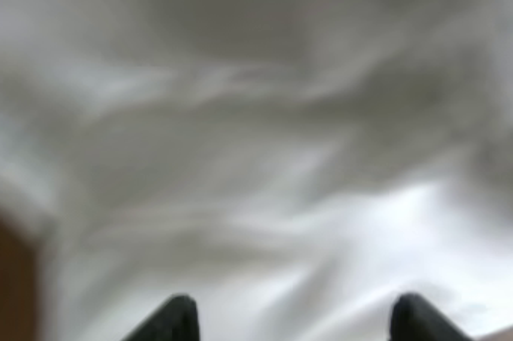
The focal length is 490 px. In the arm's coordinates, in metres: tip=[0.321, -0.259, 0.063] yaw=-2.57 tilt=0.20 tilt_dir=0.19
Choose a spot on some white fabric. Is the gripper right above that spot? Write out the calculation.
White fabric: pixel (317, 92)
Where the gripper would land: (333, 169)
Gap right in the image ≈ -0.006 m
Gap up in the image ≈ 0.025 m
Image right, in the arm's axes = (cos(yaw), sin(yaw)) = (cos(-2.57), sin(-2.57)) = (-0.841, -0.541)
Image up, in the arm's axes = (-sin(yaw), cos(yaw)) = (0.541, -0.841)
Move = gap right × image right + gap up × image up = -0.006 × (-0.841, -0.541) + 0.025 × (0.541, -0.841) = (0.019, -0.018) m
Goal = tip + move = (0.321, -0.259) + (0.019, -0.018) = (0.340, -0.277) m
Distance to move = √(0.019² + (-0.018)²) = 0.026 m
Lined up (within 0.02 m)? 0.026 ≥ 0.02, so no
